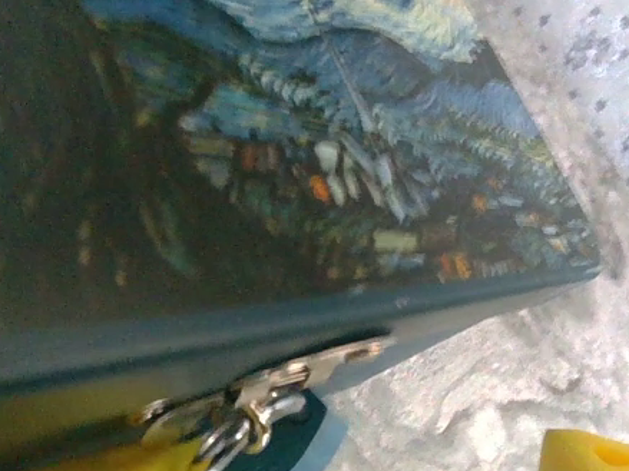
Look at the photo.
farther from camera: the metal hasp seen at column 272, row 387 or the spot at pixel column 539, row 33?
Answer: The spot at pixel column 539, row 33.
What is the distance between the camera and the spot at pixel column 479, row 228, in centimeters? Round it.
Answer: 9 cm.
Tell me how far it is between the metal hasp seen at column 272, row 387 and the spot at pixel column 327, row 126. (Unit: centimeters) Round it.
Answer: 4 cm.
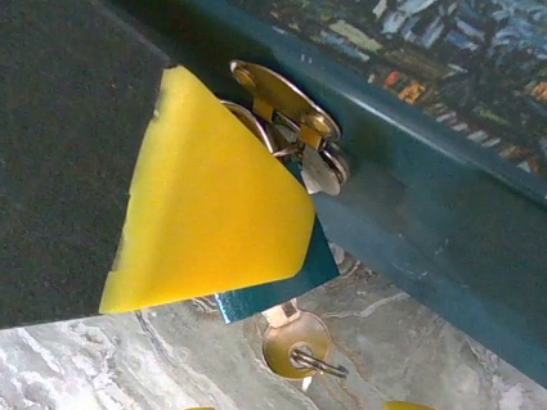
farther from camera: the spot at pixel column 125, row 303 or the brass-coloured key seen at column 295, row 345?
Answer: The brass-coloured key seen at column 295, row 345.
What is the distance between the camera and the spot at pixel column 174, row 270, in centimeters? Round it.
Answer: 7 cm.
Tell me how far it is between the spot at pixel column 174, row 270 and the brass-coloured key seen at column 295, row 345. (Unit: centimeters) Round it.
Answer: 9 cm.
